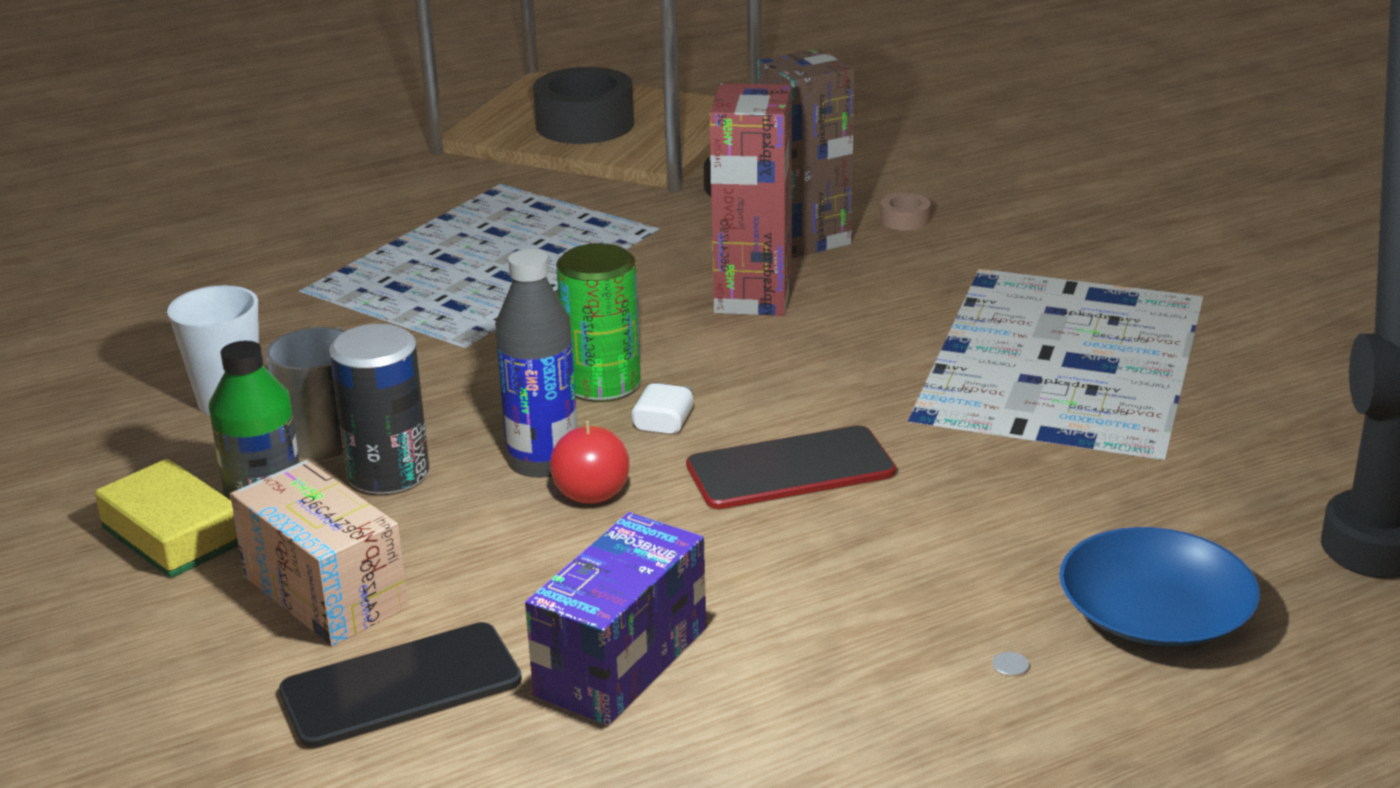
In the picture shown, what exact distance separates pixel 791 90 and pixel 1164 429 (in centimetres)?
45.2

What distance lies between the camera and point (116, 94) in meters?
2.280

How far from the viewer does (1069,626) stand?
133.2cm

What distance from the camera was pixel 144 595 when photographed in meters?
1.390

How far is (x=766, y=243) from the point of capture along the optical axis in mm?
1711

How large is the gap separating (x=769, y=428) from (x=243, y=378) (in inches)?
16.95

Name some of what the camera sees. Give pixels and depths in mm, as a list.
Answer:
- cup [210,331]: 1558 mm

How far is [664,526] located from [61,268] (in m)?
0.850

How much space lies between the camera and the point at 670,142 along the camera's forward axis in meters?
1.965

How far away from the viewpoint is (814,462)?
4.956ft

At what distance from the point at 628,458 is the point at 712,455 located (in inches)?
3.22

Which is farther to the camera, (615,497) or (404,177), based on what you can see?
(404,177)

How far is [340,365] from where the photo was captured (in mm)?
1445

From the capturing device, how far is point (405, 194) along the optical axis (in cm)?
200.4

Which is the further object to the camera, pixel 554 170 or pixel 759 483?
pixel 554 170

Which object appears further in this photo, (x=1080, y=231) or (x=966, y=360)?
(x=1080, y=231)

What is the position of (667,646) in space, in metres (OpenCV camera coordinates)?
(-0.022, 0.172, 1.293)

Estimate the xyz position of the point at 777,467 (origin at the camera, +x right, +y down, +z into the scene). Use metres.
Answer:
(0.061, 0.058, 1.505)
